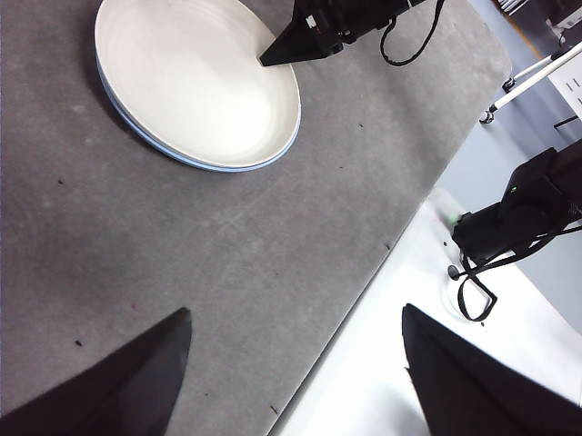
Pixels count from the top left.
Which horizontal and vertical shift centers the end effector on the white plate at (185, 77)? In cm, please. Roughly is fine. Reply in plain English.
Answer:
11 centimeters left and 6 centimeters up to line up with the white plate.
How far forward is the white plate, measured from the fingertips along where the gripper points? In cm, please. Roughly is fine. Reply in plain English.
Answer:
Roughly 32 centimeters.
